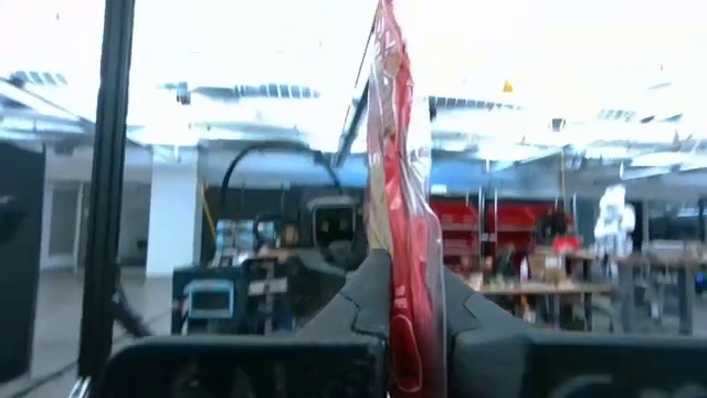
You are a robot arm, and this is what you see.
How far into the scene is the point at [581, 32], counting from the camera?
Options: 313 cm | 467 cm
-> 313 cm
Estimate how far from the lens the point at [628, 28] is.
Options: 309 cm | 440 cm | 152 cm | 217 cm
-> 309 cm
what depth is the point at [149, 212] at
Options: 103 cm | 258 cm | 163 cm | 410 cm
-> 410 cm
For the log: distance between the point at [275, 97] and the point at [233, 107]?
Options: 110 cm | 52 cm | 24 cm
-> 52 cm
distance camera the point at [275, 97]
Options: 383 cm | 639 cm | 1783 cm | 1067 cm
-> 383 cm
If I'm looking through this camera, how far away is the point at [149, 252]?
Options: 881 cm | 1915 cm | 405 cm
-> 405 cm
